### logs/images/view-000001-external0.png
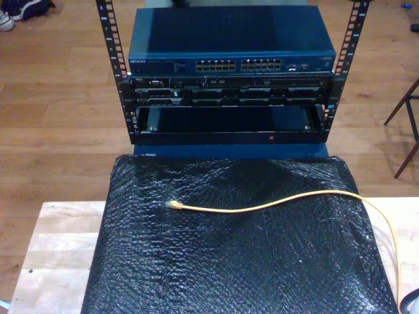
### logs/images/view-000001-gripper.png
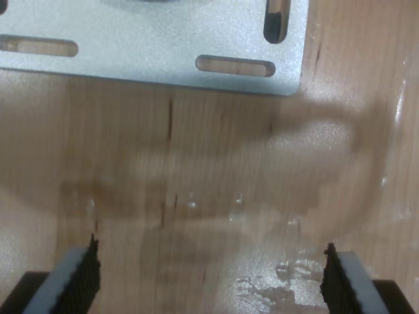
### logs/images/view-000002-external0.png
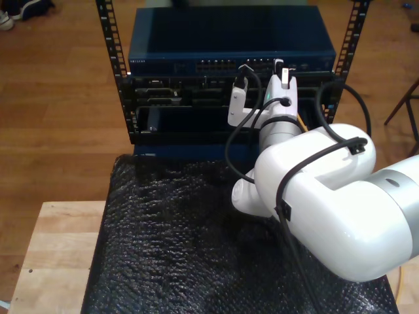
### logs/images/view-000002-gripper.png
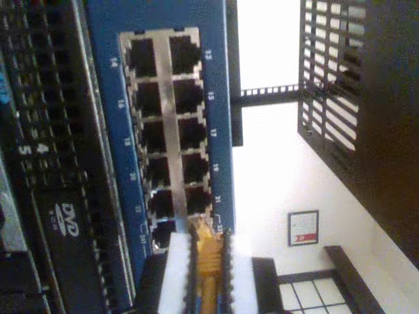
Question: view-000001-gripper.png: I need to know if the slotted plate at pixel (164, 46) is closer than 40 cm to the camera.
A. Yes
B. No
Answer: A.

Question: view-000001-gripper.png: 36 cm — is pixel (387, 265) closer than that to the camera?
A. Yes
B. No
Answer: A.

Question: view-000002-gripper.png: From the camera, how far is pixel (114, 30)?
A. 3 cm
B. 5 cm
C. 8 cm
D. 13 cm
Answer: D.

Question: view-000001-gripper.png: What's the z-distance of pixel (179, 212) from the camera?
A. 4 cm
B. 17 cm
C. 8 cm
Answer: B.

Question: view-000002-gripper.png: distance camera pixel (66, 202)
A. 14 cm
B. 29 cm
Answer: A.

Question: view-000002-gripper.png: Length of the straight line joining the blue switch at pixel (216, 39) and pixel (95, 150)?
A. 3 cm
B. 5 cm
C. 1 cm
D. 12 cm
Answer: B.

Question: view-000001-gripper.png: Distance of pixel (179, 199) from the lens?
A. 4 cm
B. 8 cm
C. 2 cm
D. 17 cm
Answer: D.

